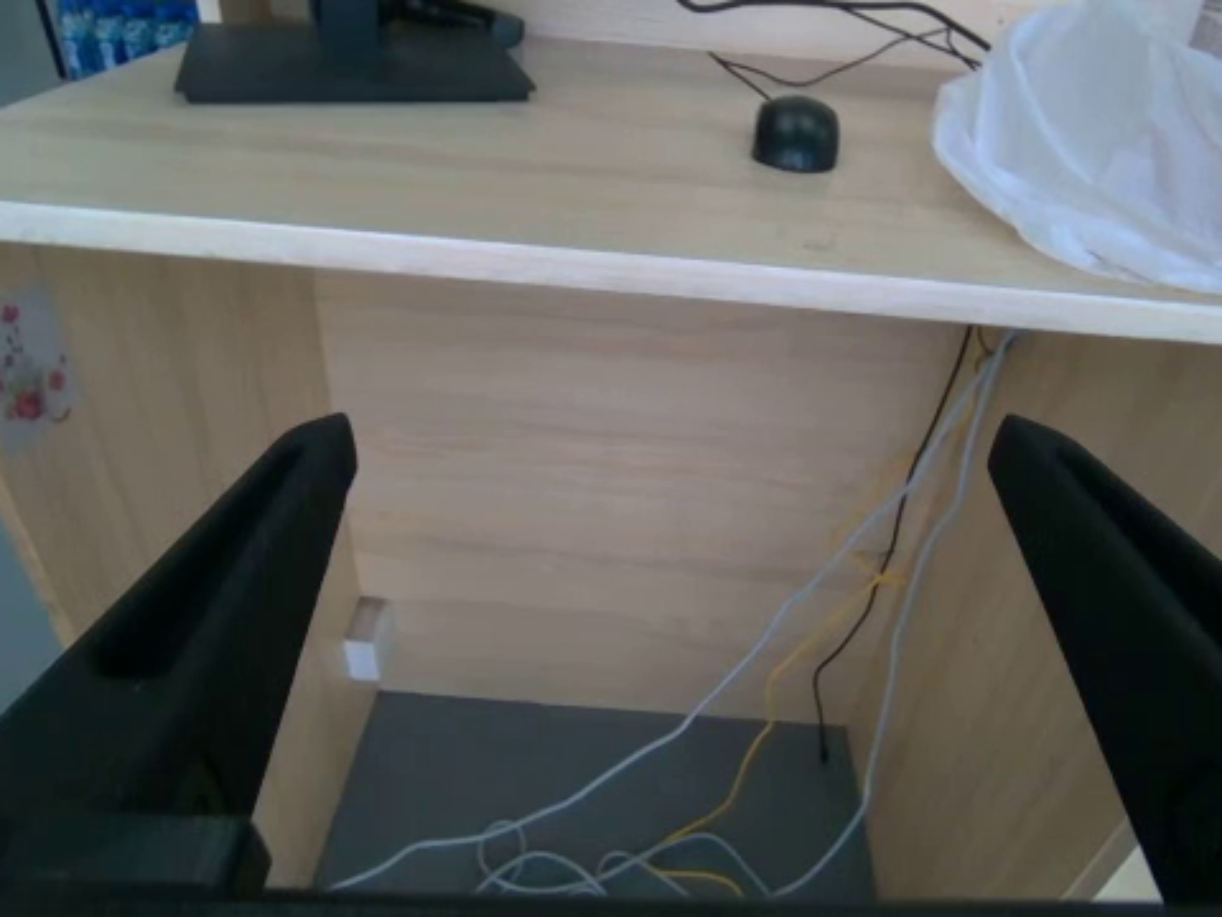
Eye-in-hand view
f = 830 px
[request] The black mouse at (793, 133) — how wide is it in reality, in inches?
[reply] It's about 2.0 inches across.
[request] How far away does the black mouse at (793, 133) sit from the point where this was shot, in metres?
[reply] 0.499 metres or so.
